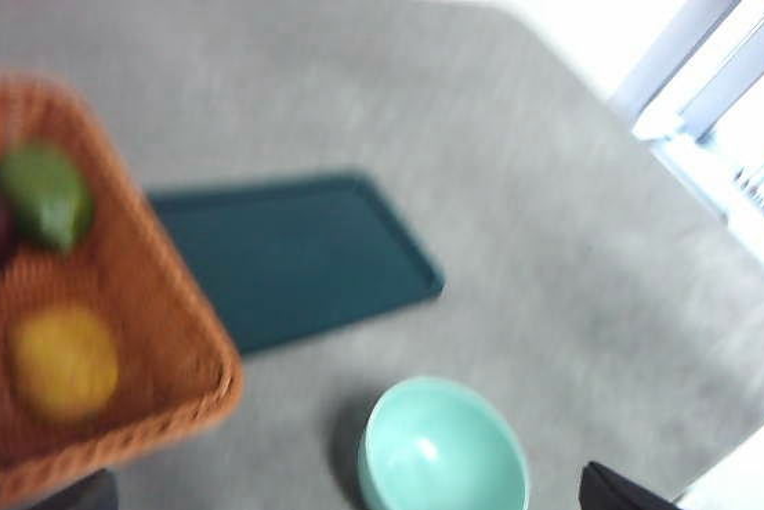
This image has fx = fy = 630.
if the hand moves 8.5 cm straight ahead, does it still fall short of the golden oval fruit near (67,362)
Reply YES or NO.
YES
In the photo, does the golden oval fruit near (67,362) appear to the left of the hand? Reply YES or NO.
YES
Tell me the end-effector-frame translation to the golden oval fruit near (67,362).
left: 15.4 cm, then down: 6.3 cm, then forward: 20.6 cm
